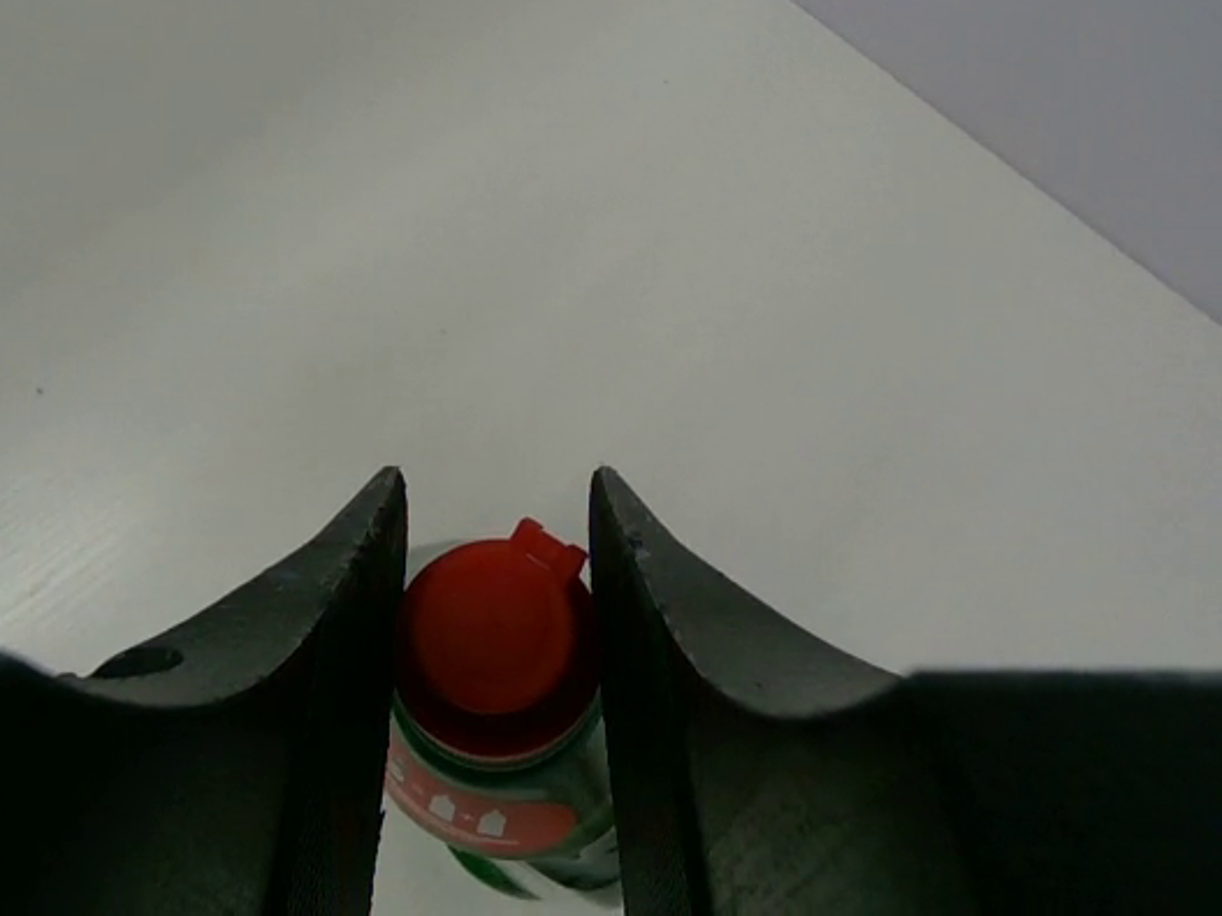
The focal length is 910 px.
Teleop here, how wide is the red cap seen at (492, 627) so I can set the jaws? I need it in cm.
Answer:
2.5
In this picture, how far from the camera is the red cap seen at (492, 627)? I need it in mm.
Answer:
117
